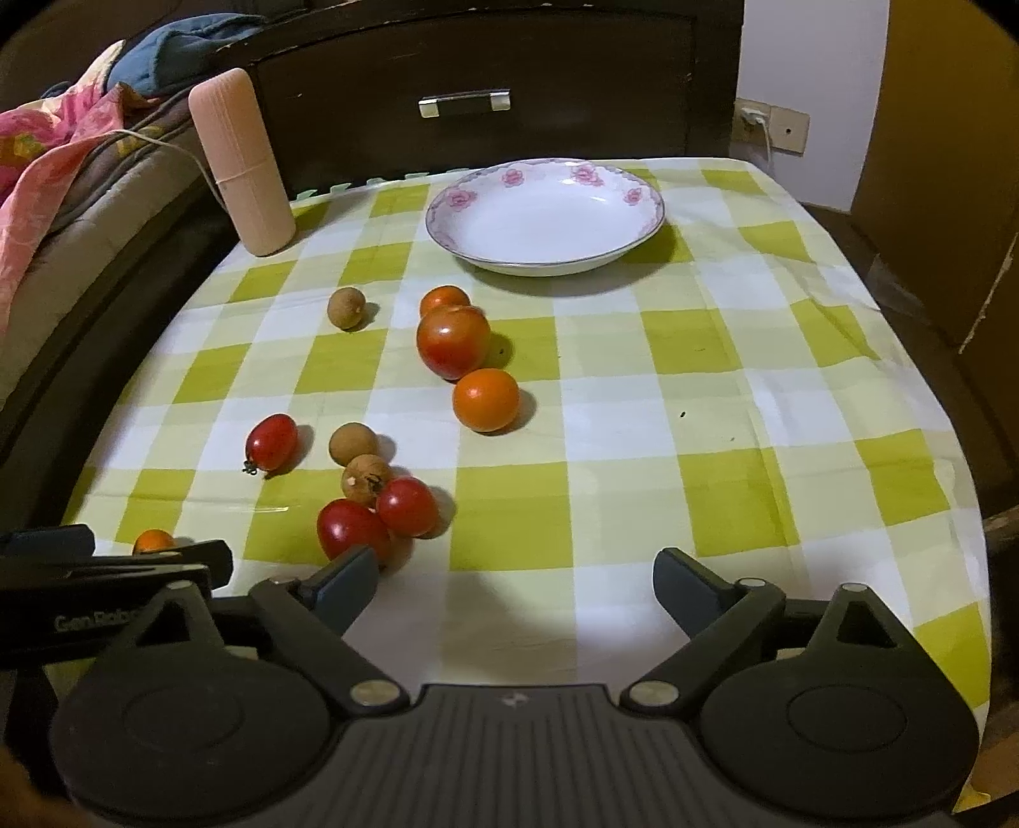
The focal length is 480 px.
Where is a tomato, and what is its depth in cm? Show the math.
Location: (454, 334)
Opposite edges: (453, 306), (453, 379)
Size in the image = 379 - 306 = 73 px
Real size: about 4.1 cm
Distance from the camera = focal length * real size / size in the image = 480 * 4.1 / 73 = 27.0 cm
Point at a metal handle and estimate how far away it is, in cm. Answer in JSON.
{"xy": [493, 99], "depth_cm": 37.1}
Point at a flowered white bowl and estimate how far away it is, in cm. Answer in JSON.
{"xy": [539, 216], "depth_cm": 36.6}
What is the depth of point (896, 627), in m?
0.061
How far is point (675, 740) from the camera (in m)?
0.047
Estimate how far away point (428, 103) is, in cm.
37.6
